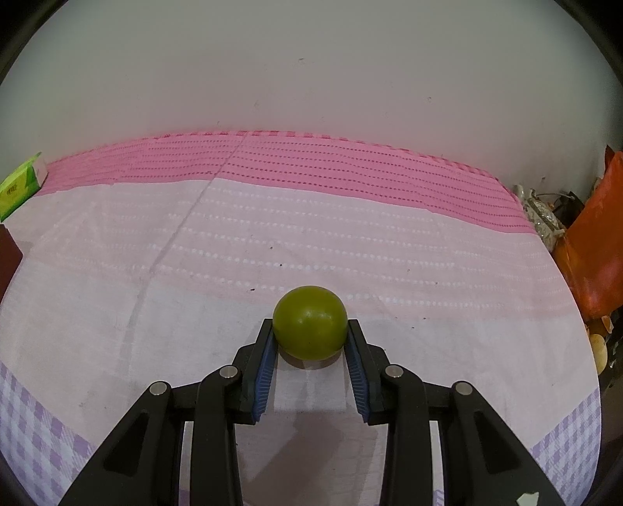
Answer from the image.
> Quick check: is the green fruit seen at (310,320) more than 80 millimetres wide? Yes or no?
No.
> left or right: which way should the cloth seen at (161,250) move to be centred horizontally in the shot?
right
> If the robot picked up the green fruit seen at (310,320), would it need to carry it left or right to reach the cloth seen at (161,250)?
left
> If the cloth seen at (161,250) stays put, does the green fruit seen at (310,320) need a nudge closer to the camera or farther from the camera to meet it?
farther
